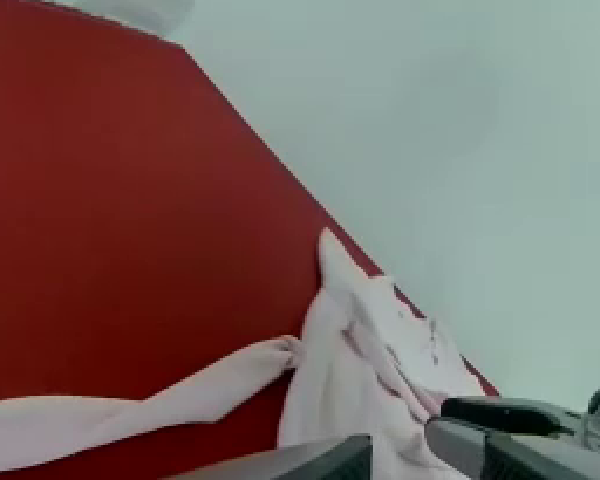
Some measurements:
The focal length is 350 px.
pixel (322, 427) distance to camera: 8.4 inches
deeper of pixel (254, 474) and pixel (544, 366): pixel (544, 366)
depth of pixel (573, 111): 24.3 inches
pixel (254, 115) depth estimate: 27.7 inches
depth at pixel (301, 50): 25.8 inches
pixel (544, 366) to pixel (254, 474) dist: 43.4 inches
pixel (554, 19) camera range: 22.1 inches
